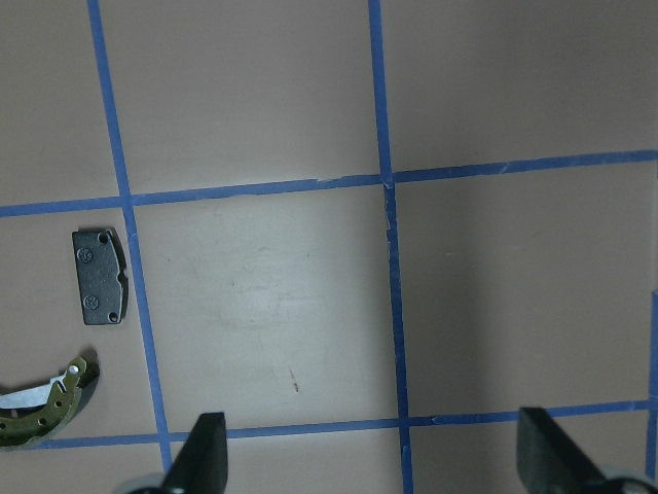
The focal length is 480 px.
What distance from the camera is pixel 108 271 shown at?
441 millimetres

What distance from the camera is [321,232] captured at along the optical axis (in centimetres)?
43.7

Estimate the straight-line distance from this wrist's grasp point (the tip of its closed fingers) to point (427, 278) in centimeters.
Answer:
29.3

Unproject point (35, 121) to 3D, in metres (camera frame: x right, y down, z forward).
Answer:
(-0.266, -0.114, 0.427)

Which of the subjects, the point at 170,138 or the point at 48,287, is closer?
the point at 170,138

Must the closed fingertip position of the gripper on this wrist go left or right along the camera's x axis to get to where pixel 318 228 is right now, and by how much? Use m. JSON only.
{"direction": "left", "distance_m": 0.025}

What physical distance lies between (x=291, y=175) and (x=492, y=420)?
306mm

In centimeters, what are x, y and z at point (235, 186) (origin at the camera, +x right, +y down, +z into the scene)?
(-8.7, -5.6, 43.2)

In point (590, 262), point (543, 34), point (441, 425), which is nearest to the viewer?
point (543, 34)

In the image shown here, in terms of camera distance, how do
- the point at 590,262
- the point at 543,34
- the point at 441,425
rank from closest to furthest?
the point at 543,34, the point at 590,262, the point at 441,425

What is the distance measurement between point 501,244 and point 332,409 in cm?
22.5

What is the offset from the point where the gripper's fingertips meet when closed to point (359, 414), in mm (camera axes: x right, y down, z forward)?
(15, 105, 309)

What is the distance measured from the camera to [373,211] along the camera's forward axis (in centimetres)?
43.2

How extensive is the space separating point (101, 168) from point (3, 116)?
97 mm

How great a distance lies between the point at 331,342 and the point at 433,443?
0.14 metres

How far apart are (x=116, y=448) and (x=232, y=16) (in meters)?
0.43

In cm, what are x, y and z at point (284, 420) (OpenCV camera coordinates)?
(-4.7, 17.0, 47.3)

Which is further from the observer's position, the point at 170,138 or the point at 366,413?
the point at 366,413

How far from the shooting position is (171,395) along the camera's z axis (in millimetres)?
472

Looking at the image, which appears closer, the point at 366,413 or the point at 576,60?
the point at 576,60

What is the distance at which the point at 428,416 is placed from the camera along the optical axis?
467 mm

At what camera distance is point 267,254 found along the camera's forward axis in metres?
0.44

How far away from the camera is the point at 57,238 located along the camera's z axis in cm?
44.6

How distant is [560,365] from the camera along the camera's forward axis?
45.4cm

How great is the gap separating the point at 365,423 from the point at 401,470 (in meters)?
0.06

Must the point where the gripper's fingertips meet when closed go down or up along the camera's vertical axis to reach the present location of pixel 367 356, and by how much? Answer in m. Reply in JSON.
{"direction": "down", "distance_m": 0.046}

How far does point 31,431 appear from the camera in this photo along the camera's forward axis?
46.2 centimetres
